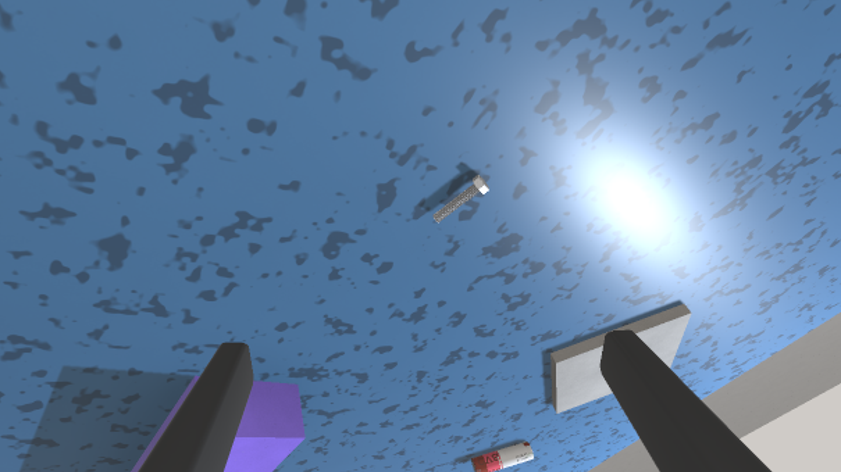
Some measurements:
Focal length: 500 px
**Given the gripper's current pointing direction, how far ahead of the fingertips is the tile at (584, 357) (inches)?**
roughly 5.5 inches

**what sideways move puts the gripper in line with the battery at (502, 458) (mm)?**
84 millimeters right

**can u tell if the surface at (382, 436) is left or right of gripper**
left

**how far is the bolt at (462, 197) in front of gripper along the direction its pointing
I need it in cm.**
roughly 6.5 centimeters

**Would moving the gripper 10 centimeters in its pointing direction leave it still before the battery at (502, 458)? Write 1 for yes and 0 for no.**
1

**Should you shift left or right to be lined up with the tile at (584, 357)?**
right

